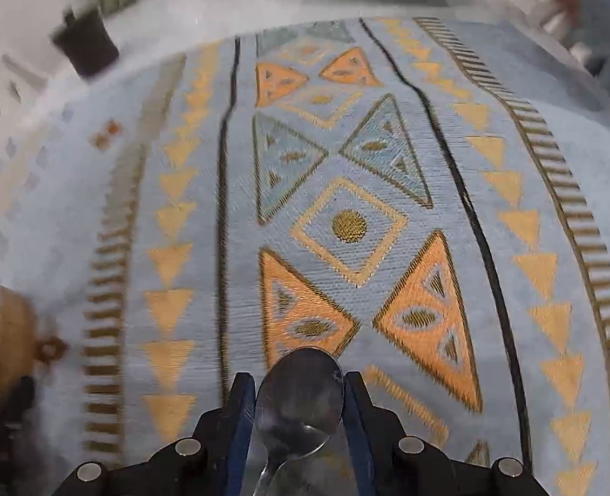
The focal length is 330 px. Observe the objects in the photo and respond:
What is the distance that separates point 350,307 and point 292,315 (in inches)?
1.02

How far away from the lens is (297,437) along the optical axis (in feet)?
0.356

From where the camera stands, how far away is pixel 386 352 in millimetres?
131

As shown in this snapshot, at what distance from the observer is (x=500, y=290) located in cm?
13.5

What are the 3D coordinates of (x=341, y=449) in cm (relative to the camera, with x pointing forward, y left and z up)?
(11.6, -1.6, -8.0)

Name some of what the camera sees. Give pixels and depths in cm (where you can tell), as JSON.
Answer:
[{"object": "metal spoon", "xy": [298, 402]}, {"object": "patterned cloth", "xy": [531, 159], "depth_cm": 16.6}]

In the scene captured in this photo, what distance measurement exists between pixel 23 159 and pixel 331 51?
366 mm

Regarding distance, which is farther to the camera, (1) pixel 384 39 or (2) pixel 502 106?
(1) pixel 384 39

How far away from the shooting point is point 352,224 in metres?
0.162

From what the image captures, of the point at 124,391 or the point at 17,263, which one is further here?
the point at 17,263

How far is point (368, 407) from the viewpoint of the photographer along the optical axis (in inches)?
3.40

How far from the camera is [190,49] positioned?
307 millimetres

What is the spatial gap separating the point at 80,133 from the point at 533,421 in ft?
1.367

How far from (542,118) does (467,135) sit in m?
0.077

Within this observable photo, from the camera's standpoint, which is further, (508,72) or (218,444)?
(508,72)

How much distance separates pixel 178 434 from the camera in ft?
0.411

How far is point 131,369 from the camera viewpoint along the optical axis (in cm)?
14.3

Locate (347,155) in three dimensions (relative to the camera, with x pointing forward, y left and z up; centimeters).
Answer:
(18.2, -2.4, 5.2)
